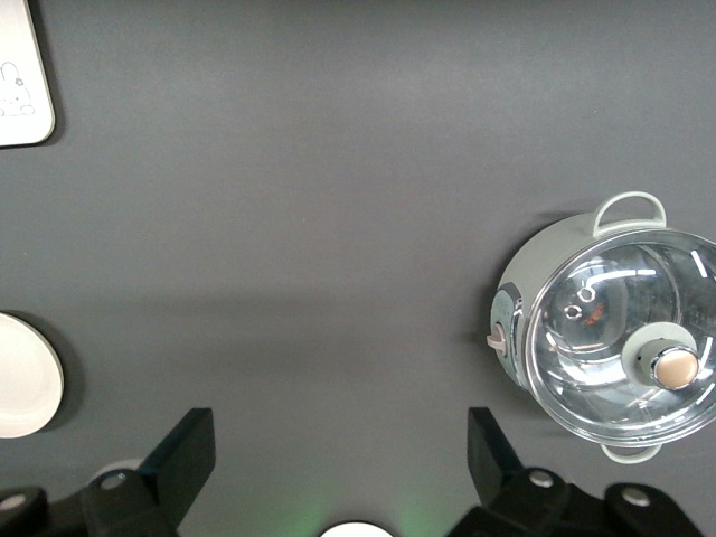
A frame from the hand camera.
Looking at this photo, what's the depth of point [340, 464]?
It's about 25.6 in away.
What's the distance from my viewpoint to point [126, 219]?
I'd estimate 22.8 in.
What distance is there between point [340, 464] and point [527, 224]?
That's roughly 17.3 in.
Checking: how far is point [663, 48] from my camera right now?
The camera is 19.6 in from point [663, 48].
